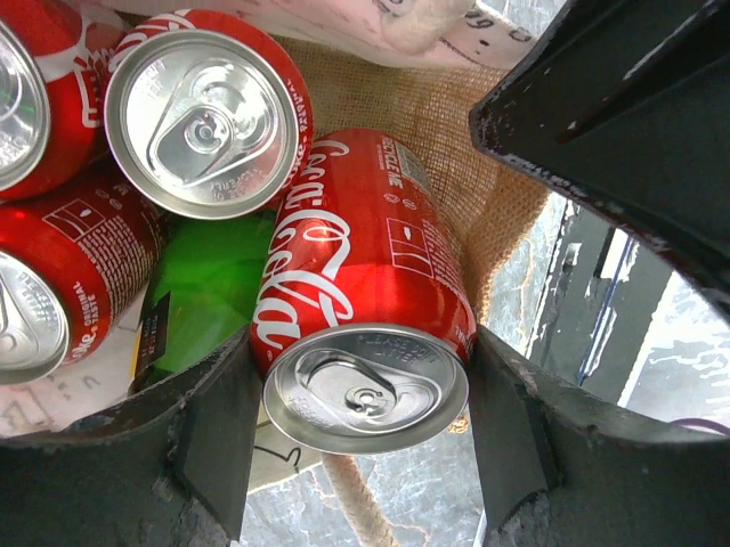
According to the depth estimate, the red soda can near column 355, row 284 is 10.9 cm from the camera.
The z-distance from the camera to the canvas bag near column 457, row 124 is 17.0 cm.
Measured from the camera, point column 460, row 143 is 16.9 cm away.
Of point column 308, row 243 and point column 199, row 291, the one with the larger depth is point column 199, row 291.
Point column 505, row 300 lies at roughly 33.6 cm from the camera.
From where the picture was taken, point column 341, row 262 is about 11.3 cm away.
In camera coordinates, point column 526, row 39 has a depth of 11.5 cm.
